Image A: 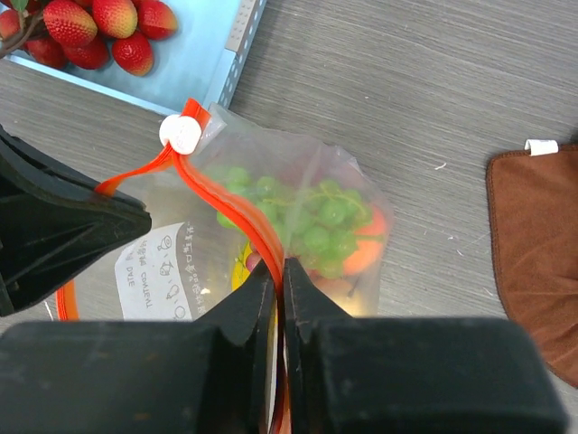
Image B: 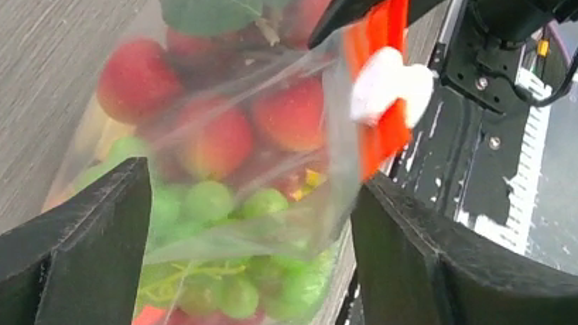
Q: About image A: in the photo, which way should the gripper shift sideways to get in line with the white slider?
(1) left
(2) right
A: (1) left
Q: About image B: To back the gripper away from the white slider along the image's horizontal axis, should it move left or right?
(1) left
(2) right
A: (1) left
